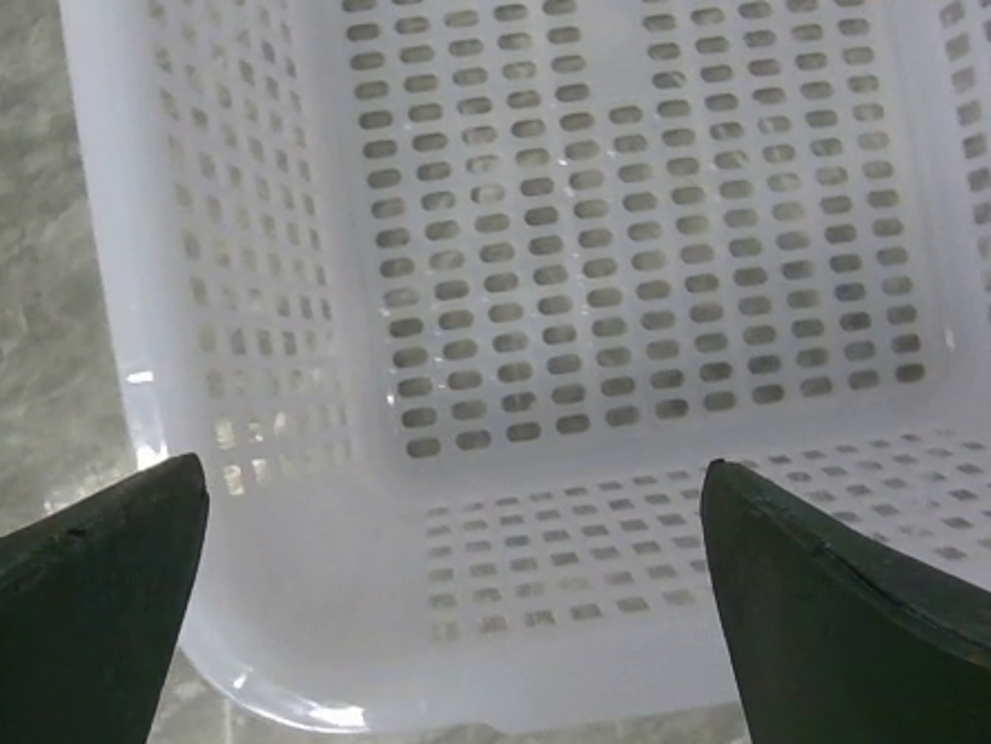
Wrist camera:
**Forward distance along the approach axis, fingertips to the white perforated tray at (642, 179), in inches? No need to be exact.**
6 inches

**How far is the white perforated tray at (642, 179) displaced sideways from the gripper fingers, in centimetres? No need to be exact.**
6 centimetres to the right

